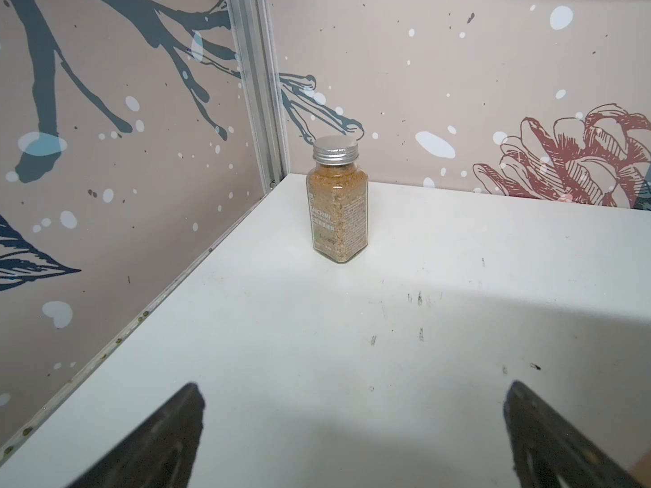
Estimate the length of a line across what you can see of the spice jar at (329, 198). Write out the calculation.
Real span: about 6.0 cm
Edges: (308, 198), (368, 198)
Span in the image = 368 - 308 = 60 px
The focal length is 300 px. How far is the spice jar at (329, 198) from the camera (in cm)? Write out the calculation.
Depth = focal length * real span / span in the image = 300 * 6.0 / 60 = 30.0 cm
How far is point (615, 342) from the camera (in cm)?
24.0
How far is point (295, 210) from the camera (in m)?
0.414
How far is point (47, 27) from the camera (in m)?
0.235
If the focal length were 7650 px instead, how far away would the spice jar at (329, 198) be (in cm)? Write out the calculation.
Depth = focal length * real span / span in the image = 7650 * 6.0 / 60 = 765.0 cm
